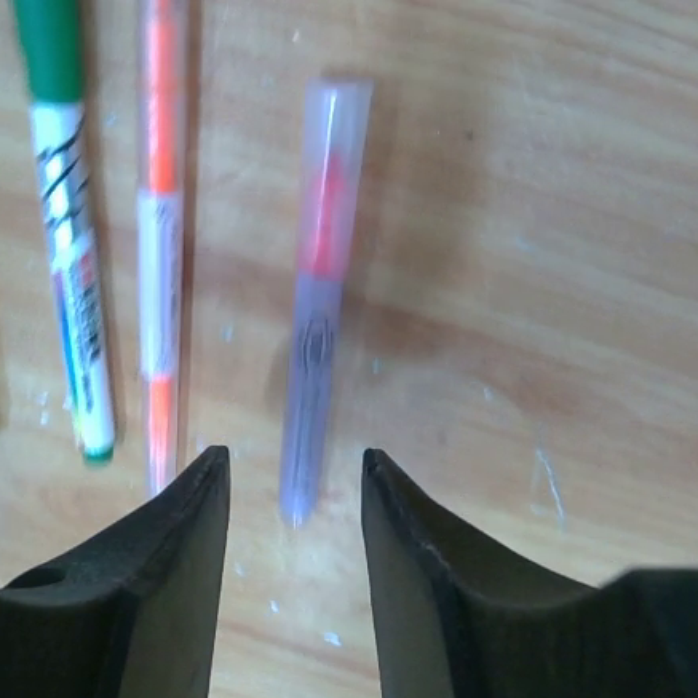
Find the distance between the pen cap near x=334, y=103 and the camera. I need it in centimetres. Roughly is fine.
13 cm
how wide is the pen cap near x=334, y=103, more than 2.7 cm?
No
